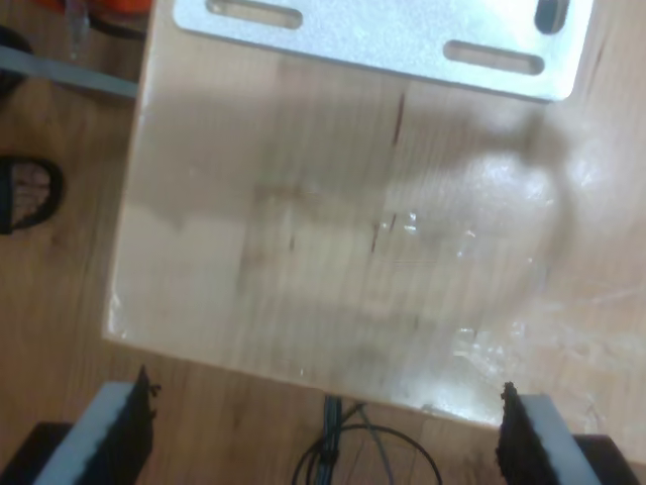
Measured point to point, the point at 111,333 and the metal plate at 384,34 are 140 mm apart.
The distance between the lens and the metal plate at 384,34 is 194 mm.
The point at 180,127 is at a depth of 206 mm.
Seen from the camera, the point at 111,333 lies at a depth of 222 mm.
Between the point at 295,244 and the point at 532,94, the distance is 91 mm.
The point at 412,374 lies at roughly 219 mm from the camera.
